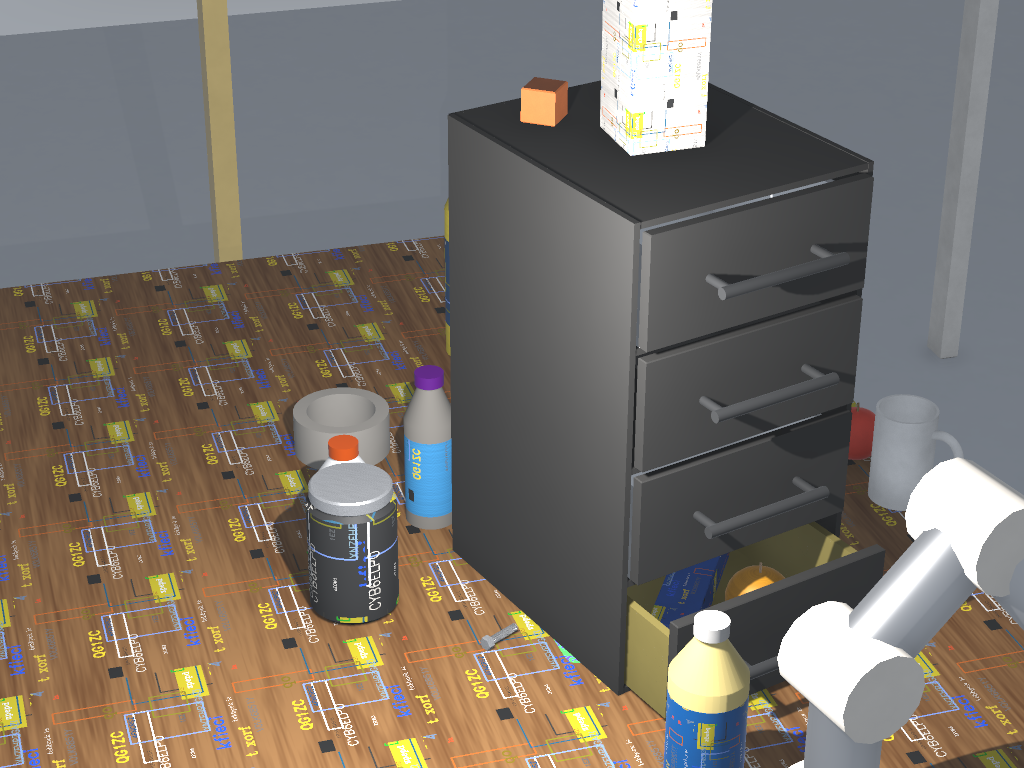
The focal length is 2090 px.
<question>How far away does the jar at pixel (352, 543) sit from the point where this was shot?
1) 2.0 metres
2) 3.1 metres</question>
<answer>1</answer>
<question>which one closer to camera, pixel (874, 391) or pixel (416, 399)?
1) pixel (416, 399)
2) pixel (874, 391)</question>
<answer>1</answer>
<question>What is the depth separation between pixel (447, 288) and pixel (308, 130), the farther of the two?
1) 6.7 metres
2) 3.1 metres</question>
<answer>2</answer>
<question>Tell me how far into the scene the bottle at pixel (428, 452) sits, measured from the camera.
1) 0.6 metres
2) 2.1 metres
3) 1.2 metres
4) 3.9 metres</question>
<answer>2</answer>
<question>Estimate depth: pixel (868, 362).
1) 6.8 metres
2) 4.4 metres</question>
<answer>2</answer>
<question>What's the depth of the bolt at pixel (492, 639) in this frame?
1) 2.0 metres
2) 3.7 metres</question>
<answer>1</answer>
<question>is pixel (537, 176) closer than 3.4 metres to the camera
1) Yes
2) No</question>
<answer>1</answer>
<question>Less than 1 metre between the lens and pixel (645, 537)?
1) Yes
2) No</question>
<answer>2</answer>
